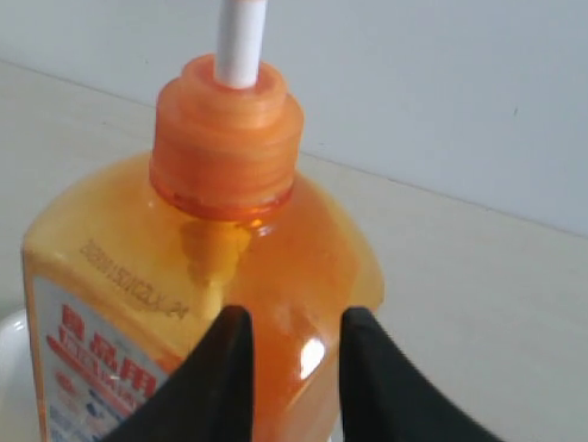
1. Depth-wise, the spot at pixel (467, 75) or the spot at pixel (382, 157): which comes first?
spot at pixel (467, 75)
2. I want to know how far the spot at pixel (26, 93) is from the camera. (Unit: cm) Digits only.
59
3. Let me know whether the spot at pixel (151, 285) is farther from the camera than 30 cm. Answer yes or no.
no
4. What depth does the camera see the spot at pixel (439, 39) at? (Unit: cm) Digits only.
47
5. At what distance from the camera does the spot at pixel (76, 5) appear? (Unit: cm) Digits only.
55
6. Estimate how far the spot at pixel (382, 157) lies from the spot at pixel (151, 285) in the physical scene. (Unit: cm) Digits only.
44
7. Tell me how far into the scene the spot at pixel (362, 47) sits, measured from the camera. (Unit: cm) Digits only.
49
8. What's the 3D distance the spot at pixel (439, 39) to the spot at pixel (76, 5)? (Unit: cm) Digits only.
34
